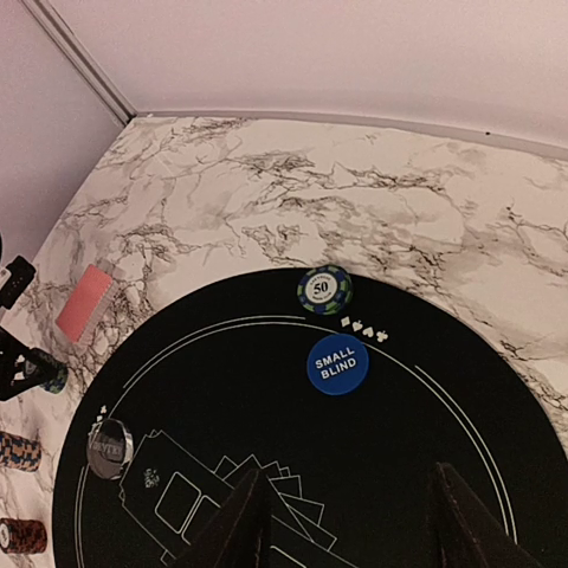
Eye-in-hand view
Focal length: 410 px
| fingers to the blue small-blind disc forward along the gripper's axis | 188 millimetres |
| the blue small-blind disc L-R distance from jaws | 6 millimetres to the left |
